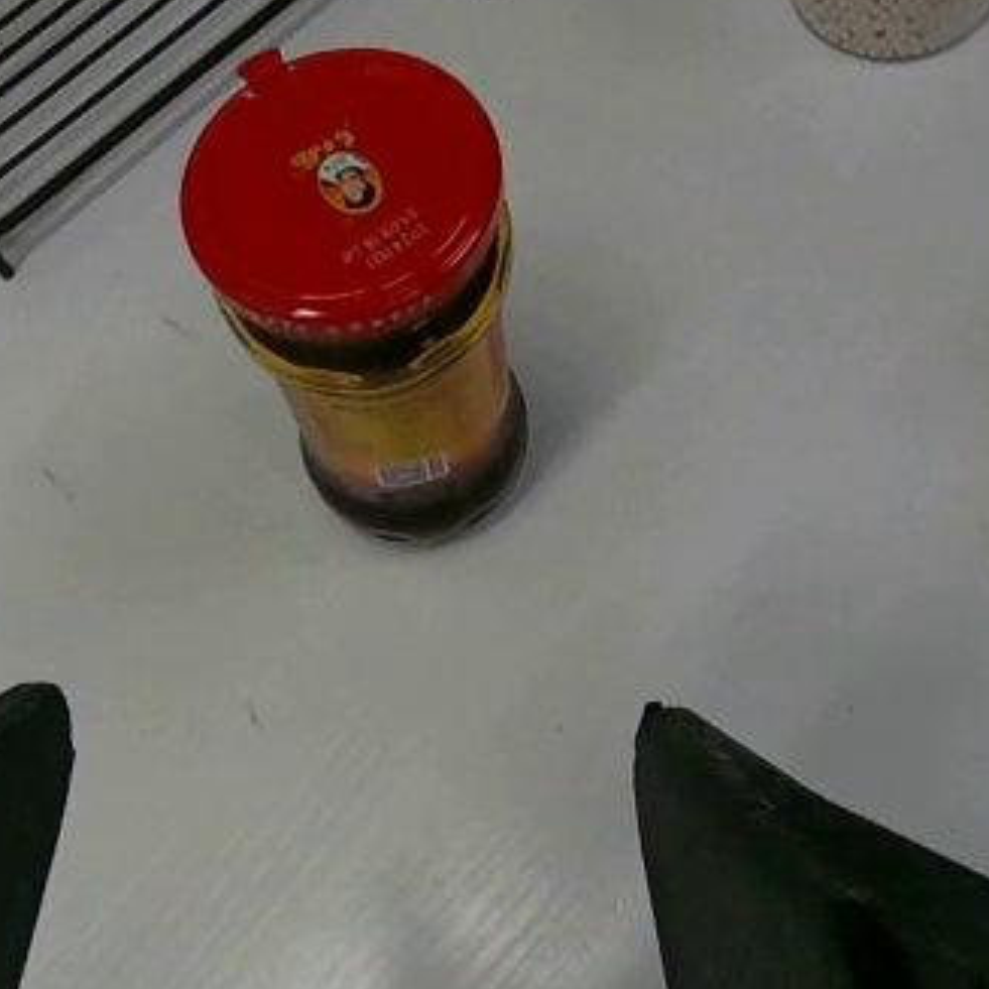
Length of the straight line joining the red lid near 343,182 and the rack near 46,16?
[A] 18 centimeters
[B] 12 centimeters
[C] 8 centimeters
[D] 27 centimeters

D

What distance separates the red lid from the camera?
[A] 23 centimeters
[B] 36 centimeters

A

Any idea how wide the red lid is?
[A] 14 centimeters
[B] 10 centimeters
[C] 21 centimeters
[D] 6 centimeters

D

